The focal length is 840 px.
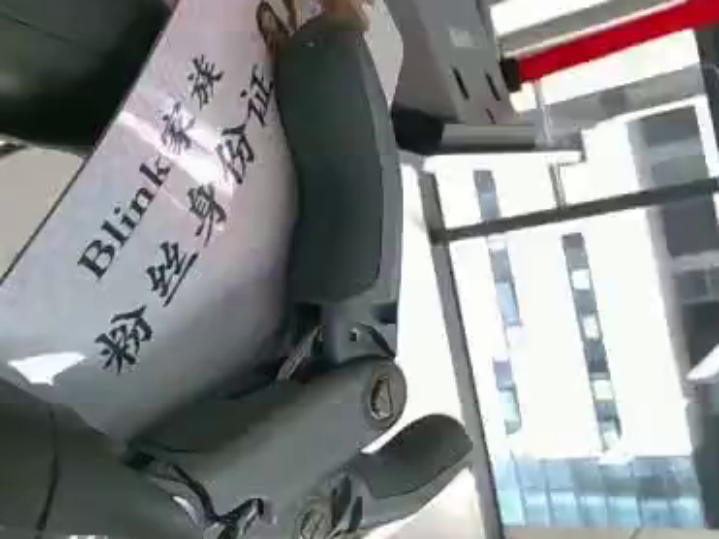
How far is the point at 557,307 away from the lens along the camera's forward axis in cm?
338.5

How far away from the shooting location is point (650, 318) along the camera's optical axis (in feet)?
10.562

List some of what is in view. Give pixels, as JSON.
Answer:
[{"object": "white printed card", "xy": [171, 208]}]

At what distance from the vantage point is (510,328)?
11.409 ft

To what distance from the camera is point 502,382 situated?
3.500 m

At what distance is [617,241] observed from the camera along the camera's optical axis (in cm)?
326.1

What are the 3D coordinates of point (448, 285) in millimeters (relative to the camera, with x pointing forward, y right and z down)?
(3444, 358, 64)

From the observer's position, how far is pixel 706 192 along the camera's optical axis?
3.096m

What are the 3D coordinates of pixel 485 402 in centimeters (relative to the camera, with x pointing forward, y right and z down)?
(354.0, 51.7, 54.7)

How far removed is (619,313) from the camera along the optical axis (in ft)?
10.742

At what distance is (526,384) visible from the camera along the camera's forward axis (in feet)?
11.349
